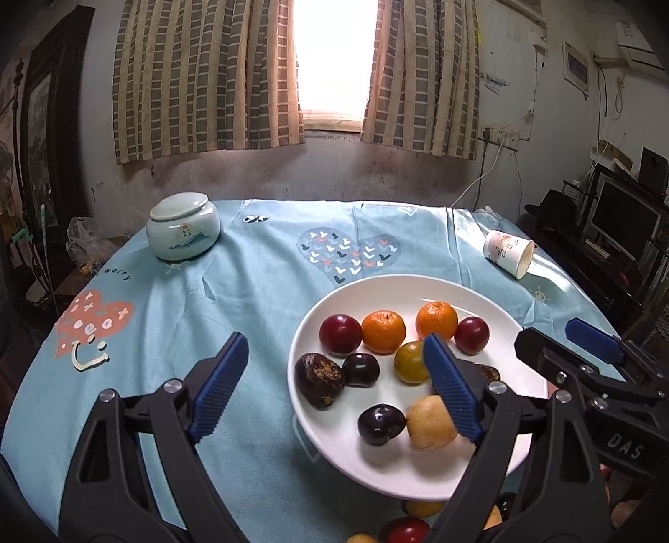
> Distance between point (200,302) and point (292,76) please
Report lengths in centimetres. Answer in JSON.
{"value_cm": 83.2}
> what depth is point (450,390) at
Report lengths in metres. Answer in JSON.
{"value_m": 0.085}
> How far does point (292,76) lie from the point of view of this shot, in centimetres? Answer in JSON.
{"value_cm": 72.1}
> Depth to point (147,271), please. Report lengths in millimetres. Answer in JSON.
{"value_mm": 340}
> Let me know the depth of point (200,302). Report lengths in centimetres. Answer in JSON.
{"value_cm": 29.3}
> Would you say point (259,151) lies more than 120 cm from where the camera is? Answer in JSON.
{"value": false}
